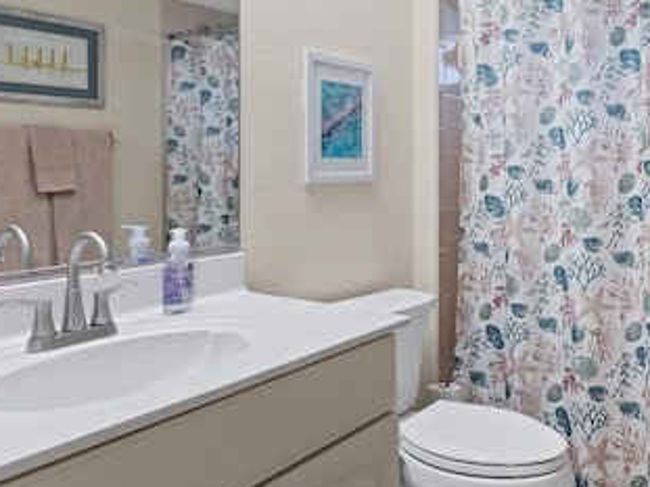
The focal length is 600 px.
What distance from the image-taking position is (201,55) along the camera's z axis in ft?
5.07

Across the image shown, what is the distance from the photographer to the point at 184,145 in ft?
5.08

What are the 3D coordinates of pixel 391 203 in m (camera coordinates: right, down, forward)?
(0.25, -0.14, 2.11)

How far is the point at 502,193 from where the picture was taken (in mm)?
2007

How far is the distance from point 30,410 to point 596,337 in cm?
148

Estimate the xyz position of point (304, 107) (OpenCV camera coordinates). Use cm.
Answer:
(-5, -40, 175)

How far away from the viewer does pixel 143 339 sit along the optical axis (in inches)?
49.3

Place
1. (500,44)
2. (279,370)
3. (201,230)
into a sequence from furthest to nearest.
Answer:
(500,44)
(201,230)
(279,370)

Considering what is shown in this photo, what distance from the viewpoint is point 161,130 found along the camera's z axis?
1507 mm

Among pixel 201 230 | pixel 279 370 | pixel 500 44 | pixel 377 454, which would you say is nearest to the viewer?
pixel 279 370

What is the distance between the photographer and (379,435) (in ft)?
4.03

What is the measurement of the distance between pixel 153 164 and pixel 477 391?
1.35 m

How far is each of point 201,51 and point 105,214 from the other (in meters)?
0.46

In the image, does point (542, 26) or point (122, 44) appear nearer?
point (122, 44)

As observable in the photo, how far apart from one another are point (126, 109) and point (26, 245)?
35 cm

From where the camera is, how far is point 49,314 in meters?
1.21

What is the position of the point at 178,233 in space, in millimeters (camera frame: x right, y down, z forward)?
(-324, -33, 1514)

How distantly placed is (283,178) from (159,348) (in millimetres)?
639

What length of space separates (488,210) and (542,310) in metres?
0.39

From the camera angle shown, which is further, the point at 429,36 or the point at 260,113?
the point at 429,36

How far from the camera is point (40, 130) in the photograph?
132 centimetres

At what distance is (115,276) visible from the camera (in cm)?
140

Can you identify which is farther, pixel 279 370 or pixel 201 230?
pixel 201 230
